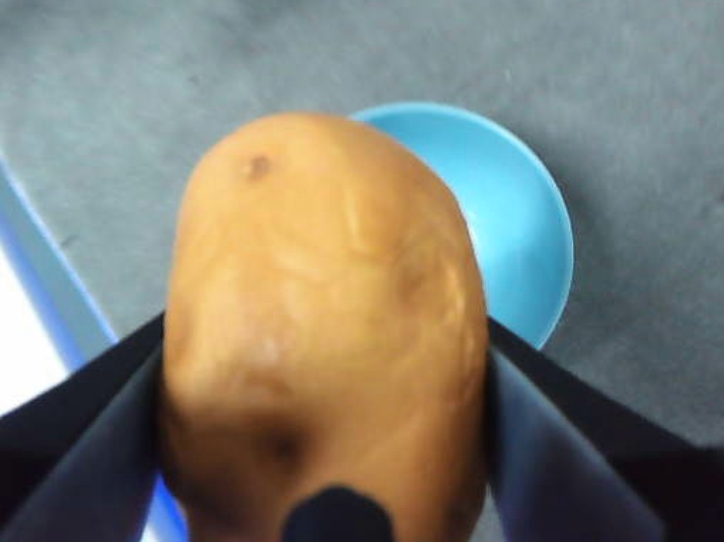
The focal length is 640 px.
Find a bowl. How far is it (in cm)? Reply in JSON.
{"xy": [524, 222], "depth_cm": 26.3}
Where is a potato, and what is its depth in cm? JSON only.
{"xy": [327, 329], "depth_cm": 8.7}
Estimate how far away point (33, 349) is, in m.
0.325
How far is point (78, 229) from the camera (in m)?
0.341
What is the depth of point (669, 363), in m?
0.264
